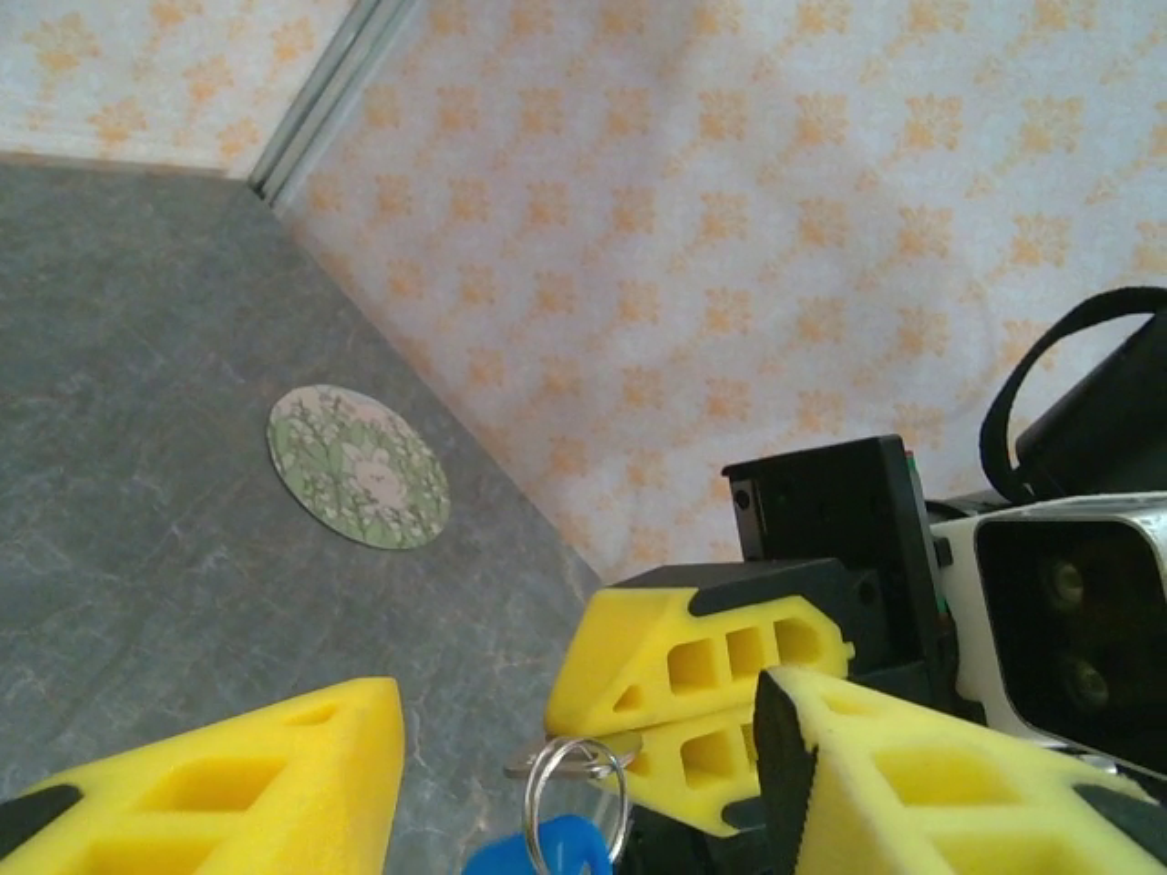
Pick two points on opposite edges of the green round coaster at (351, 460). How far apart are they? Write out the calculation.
Physical span: about 17.9 cm
Opposite edges: (277, 402), (439, 532)
Span in pixels = sqrt((439 - 277)^2 + (532 - 402)^2) = 208 px
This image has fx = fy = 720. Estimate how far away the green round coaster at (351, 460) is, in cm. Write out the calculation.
Distance from the camera = focal length * physical span / span in pixels = 720 * 17.9 / 208 = 62.0 cm
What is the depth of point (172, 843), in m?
0.059
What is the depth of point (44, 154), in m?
0.608
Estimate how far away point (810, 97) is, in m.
0.661
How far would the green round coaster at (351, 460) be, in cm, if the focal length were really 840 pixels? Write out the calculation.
Distance from the camera = focal length * physical span / span in pixels = 840 * 17.9 / 208 = 72.3 cm
